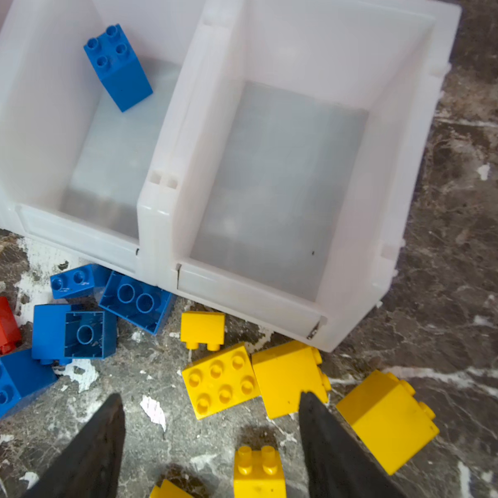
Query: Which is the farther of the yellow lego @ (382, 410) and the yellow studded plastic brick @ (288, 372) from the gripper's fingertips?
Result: the yellow lego
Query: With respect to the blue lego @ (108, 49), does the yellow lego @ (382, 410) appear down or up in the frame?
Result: down
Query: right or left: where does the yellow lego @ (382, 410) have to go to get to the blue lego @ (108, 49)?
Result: left
